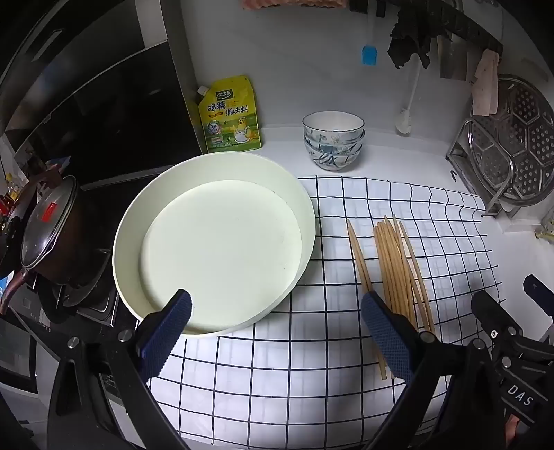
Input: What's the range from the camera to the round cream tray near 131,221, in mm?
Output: The depth is 284 mm.
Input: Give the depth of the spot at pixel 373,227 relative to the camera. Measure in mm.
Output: Looks like 328 mm.
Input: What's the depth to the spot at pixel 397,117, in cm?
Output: 39.5 cm from the camera.
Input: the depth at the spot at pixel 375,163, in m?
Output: Depth: 0.427 m.
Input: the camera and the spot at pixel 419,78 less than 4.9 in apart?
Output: No.
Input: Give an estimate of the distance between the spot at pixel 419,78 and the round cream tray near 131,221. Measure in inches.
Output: Somewhere around 25.2 in.
